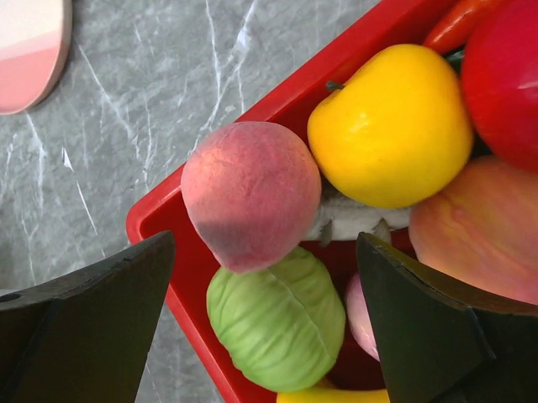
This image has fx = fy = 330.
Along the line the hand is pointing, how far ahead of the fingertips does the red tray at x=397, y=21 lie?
Roughly 82 millimeters
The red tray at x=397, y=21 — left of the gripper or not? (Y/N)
N
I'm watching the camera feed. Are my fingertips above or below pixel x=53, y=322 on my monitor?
Above
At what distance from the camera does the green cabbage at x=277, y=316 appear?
Roughly 178 millimeters
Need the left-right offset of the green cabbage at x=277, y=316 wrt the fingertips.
Right 7 millimeters
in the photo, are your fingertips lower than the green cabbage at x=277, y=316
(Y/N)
N
